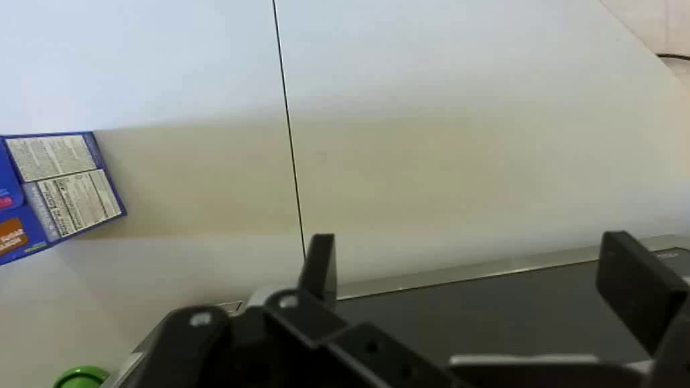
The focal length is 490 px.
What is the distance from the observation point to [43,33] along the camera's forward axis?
0.523m

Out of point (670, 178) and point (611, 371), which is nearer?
point (611, 371)

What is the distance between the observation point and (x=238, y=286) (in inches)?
22.22

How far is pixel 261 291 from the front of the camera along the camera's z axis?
554 millimetres

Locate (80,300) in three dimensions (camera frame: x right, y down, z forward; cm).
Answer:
(-29.2, 11.8, 56.6)

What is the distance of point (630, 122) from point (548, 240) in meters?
0.163

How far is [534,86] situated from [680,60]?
45.40 inches

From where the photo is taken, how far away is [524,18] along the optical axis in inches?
20.61

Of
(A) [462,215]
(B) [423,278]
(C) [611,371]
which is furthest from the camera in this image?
(A) [462,215]

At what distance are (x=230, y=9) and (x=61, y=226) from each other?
0.265 meters

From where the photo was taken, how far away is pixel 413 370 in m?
0.085

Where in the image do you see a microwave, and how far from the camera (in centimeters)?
(495, 318), 39.5 centimeters

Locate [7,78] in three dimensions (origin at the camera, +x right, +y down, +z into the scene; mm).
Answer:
(-347, -119, 530)

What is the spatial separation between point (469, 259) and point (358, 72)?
247 mm

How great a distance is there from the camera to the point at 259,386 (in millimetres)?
117

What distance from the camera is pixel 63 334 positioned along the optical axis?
572 millimetres

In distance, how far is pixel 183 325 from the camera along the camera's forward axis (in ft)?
0.353
